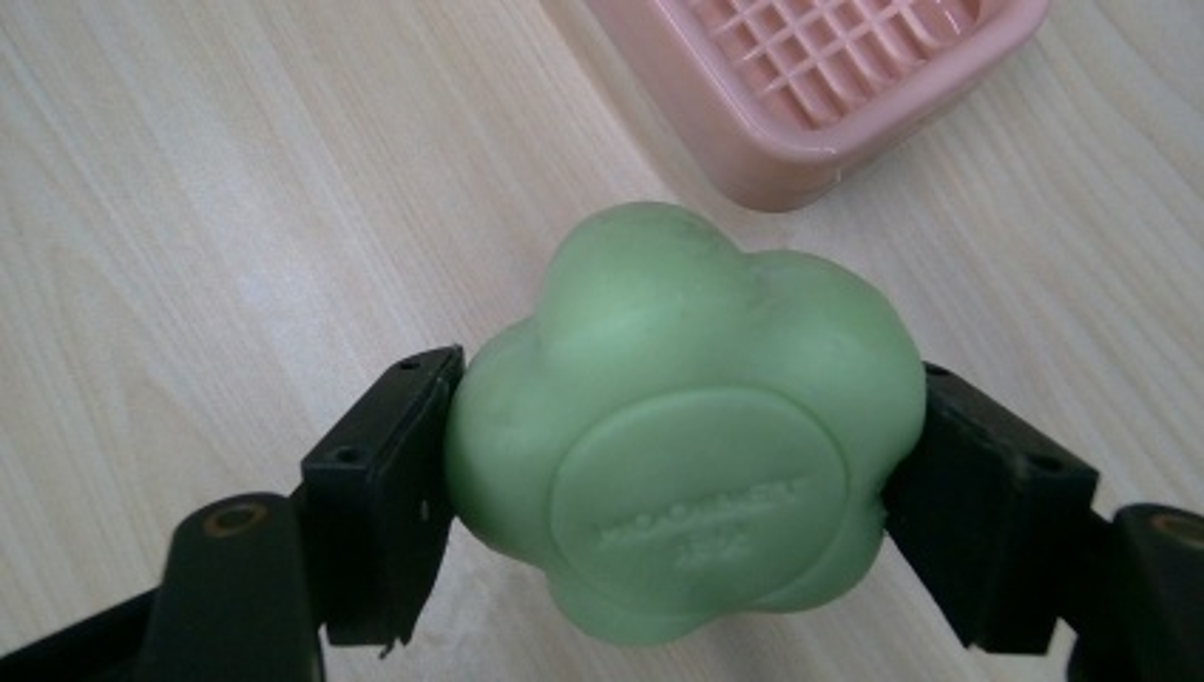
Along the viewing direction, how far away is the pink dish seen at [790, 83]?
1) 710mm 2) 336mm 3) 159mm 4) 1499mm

3

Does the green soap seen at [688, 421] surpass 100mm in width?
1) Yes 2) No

2

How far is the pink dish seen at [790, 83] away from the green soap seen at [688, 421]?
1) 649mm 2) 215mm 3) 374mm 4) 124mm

4

